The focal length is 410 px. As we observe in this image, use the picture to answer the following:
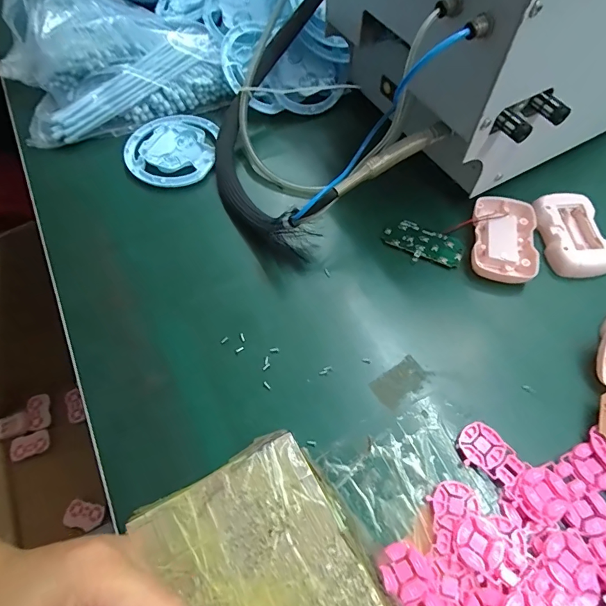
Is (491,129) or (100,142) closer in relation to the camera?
(491,129)

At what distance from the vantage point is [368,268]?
380 mm

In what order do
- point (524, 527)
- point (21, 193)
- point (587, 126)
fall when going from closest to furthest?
point (524, 527) < point (587, 126) < point (21, 193)

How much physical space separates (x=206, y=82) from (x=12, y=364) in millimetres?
771

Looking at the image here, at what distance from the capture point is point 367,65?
0.421m

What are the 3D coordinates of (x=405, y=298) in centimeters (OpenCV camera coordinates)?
(9.1, -0.4, 36.7)

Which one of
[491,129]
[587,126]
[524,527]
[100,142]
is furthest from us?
[100,142]

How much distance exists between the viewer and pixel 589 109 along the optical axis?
37.6cm

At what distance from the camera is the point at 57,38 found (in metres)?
0.435

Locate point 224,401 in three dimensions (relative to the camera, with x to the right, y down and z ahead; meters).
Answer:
(-0.060, 0.076, 0.318)

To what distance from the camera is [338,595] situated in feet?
0.787

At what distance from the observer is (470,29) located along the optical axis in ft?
0.860

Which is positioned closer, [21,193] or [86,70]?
[86,70]

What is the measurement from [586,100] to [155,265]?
1.345 ft

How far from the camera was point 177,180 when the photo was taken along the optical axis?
1.404 ft

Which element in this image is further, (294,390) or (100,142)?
(100,142)

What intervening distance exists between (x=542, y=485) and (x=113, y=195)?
44.8 cm

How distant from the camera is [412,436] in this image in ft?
1.000

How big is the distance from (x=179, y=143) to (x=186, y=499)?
0.365 m

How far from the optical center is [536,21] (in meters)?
0.252

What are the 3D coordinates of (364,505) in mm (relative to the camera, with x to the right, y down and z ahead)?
(42, 139, 283)

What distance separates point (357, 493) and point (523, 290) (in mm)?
228

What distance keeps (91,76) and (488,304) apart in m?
0.491
